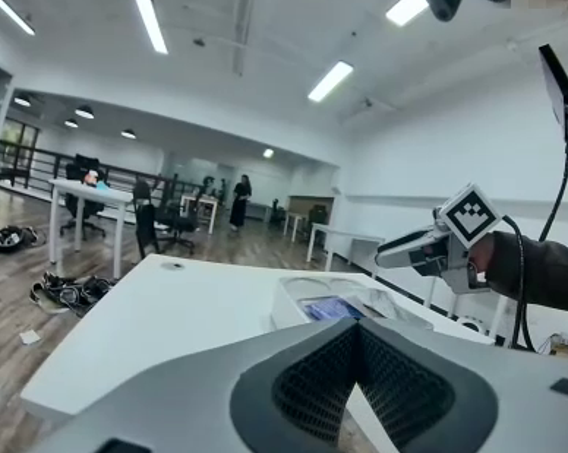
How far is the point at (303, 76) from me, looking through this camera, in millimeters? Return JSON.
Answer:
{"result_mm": 3565}
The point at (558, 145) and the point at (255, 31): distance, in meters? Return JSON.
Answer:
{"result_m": 4.071}
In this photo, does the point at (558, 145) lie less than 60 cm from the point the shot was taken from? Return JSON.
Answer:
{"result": false}
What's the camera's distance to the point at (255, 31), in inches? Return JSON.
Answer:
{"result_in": 106.9}
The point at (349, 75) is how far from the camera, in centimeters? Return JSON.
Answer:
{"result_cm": 306.0}
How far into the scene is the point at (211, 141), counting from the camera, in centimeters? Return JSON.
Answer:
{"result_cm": 546.4}
